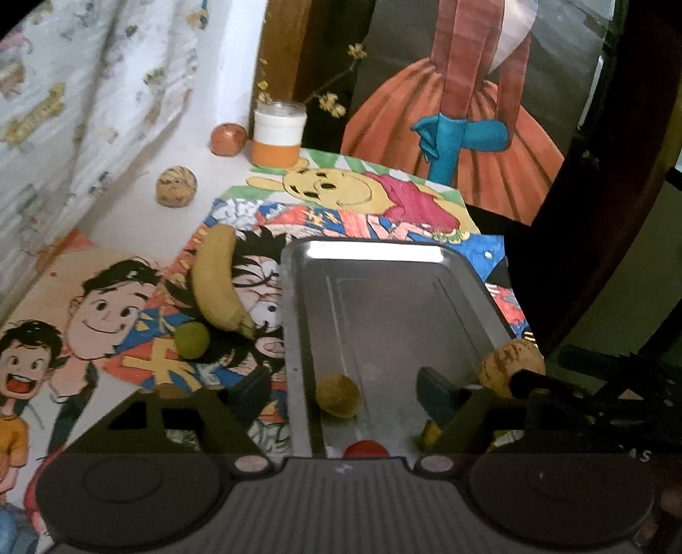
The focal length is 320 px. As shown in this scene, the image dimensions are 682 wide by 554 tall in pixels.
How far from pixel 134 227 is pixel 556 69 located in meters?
0.944

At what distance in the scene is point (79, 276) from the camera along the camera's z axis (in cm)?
22.2

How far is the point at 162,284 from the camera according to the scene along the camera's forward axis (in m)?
0.246

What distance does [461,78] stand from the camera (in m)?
0.587

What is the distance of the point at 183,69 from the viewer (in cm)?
30.0

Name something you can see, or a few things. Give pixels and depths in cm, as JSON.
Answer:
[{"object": "green fruit", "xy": [193, 339], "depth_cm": 19.5}, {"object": "smaller striped melon", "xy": [176, 186], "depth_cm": 31.9}, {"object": "small brown fruit", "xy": [338, 395], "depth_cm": 18.6}, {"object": "red apple", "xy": [229, 139], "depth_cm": 46.7}, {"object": "steel tray", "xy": [384, 307], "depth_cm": 28.2}, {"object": "orange-and-white jar", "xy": [279, 134], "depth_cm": 43.9}]

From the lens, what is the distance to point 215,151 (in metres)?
0.482

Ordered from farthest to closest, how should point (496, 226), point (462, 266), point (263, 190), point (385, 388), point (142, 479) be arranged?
1. point (496, 226)
2. point (263, 190)
3. point (462, 266)
4. point (385, 388)
5. point (142, 479)

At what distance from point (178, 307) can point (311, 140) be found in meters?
0.658

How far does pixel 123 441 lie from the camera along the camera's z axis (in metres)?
0.057

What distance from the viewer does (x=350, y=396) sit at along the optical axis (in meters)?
0.187

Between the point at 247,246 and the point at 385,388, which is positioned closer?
the point at 385,388

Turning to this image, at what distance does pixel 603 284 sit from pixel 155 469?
0.925 meters

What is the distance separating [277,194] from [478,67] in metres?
0.593

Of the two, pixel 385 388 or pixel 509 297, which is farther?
pixel 509 297

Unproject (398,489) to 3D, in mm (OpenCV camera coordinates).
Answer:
(11, 37, 51)

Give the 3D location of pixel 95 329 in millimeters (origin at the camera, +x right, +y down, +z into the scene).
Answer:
(-197, 29, 194)

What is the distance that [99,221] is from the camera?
0.278 metres
